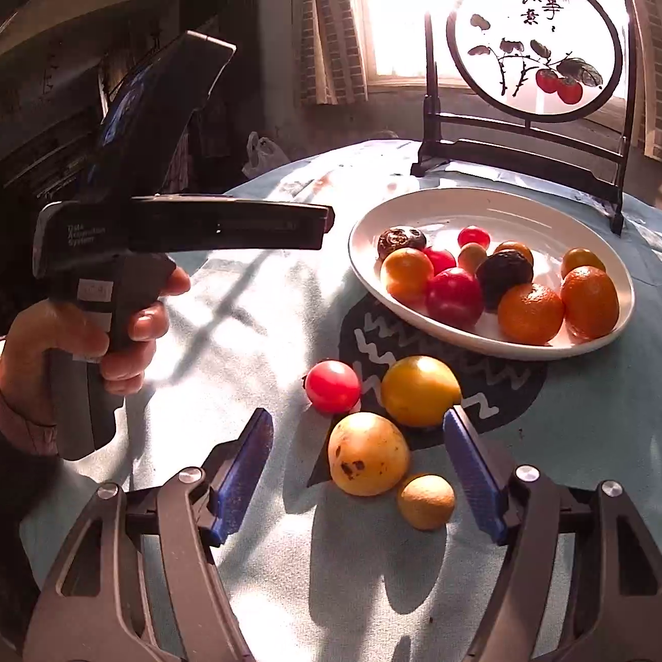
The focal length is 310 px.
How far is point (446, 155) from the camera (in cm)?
48.7
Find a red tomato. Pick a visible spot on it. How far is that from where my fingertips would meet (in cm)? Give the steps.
Where the fingertips would meet: at (363, 418), depth ≈ 12.9 cm
Red tomato: at (332, 386), depth ≈ 16.5 cm
Forward = object depth - fingertip depth = 16.5 - 12.9 = 3.6 cm
Right of the fingertips ≈ -1.6 cm
Down from the fingertips ≈ -0.7 cm
Distance = √(forward² + right² + down²) = √(3.6² + (-1.6)² + (-0.7)²) = 4.0 cm
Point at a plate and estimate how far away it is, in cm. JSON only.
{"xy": [625, 316], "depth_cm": 16.5}
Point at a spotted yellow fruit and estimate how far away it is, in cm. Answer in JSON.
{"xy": [367, 452], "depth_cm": 12.5}
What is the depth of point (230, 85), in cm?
113.3
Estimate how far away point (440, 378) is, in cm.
14.9
